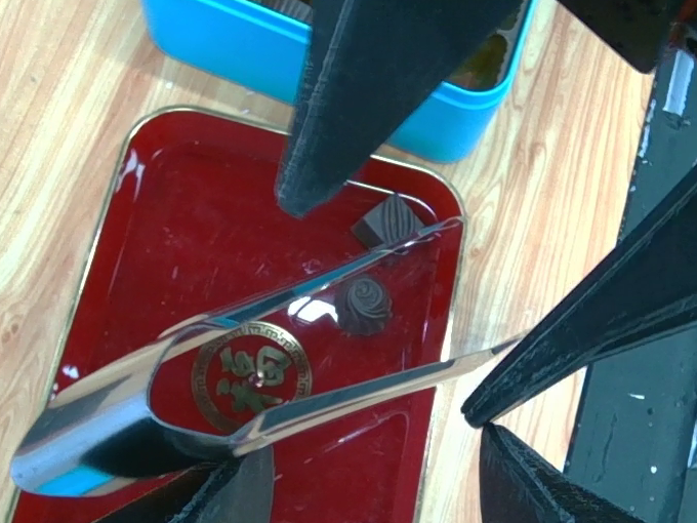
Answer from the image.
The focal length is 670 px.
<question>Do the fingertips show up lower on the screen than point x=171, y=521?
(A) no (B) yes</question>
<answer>(A)</answer>
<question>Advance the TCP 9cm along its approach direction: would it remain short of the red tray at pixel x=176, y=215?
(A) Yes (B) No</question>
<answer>(A)</answer>
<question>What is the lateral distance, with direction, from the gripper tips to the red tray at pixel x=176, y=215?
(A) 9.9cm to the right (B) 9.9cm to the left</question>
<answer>(B)</answer>
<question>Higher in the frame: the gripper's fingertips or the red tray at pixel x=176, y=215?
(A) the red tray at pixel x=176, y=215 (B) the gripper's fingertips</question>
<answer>(A)</answer>
